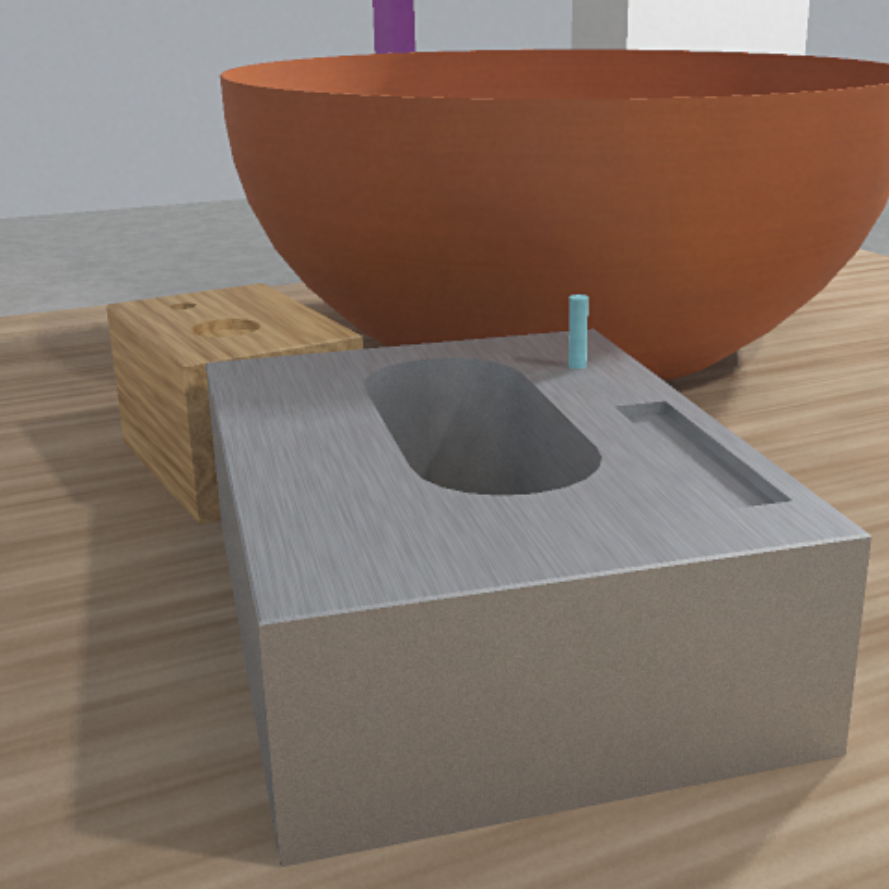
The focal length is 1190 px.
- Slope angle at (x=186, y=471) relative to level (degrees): 90°
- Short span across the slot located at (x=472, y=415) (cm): 3.8 cm
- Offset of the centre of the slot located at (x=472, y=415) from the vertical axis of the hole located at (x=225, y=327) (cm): 10.2 cm
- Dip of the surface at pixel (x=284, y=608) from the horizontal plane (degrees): 1°
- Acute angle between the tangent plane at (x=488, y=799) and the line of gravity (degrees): 0°
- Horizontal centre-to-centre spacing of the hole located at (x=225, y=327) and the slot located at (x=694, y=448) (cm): 14.9 cm
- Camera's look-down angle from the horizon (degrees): 21°
